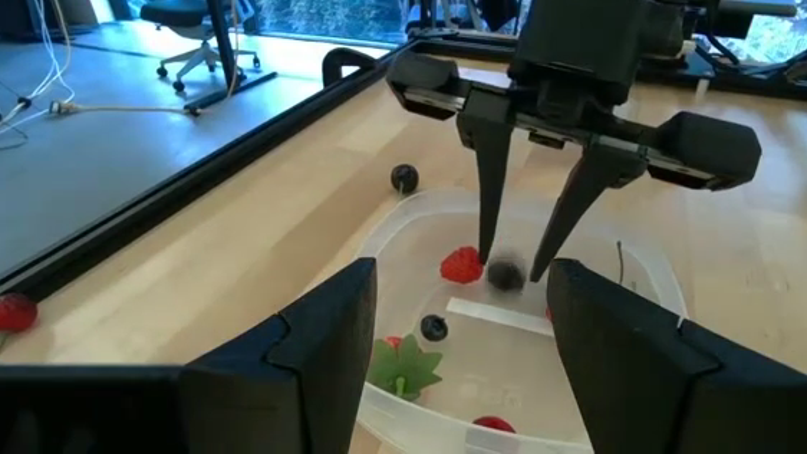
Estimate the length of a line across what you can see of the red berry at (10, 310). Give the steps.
Actual size ≈ 2.1 cm
Edge pixels: (10, 293), (10, 331)
Apparent size = 331 − 293 = 38 px
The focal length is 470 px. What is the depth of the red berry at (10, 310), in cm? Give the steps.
Distance = focal length × actual size / apparent size = 470 × 2.1 / 38 = 26.0 cm
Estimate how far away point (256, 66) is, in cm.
302.1
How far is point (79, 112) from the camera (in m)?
2.426
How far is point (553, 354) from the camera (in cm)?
25.5
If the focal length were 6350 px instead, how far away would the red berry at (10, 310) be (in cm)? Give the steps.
Distance = focal length × actual size / apparent size = 6350 × 2.1 / 38 = 350.9 cm
